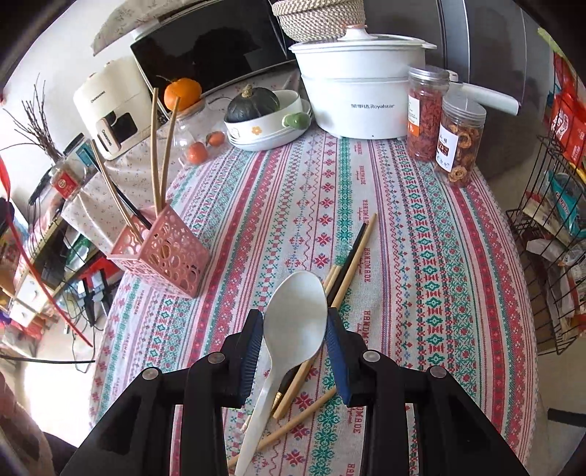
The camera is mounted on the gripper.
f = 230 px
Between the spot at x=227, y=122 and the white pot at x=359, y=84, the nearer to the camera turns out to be the white pot at x=359, y=84.
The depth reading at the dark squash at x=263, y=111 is 32.4cm.
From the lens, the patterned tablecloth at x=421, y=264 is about 20.3cm away.
